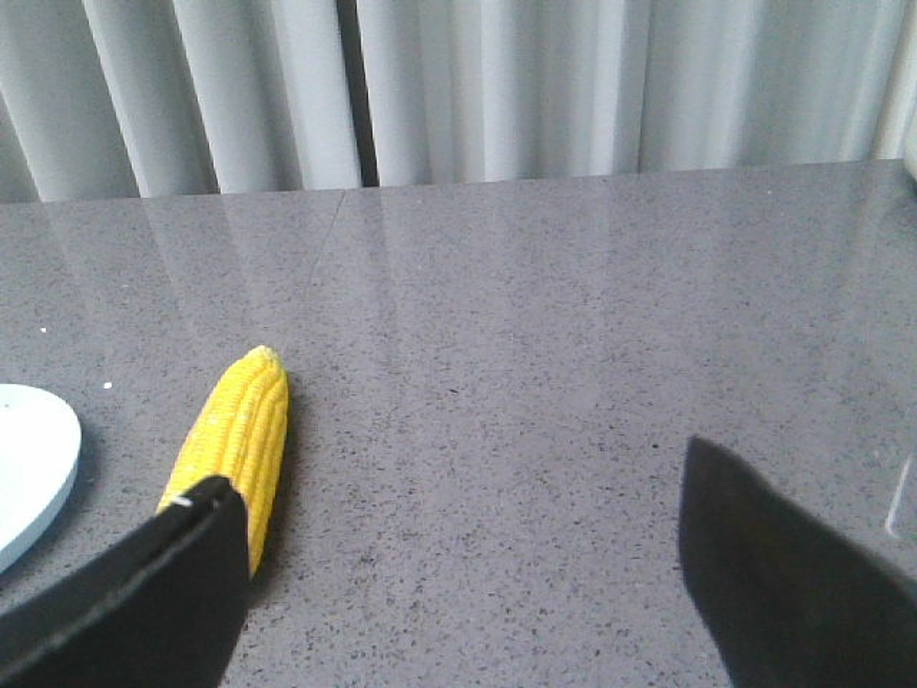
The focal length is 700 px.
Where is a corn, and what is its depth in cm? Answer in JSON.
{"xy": [234, 440], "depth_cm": 35.0}
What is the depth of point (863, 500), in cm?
35.2
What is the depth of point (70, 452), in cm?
38.8
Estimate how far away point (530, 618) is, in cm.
30.9
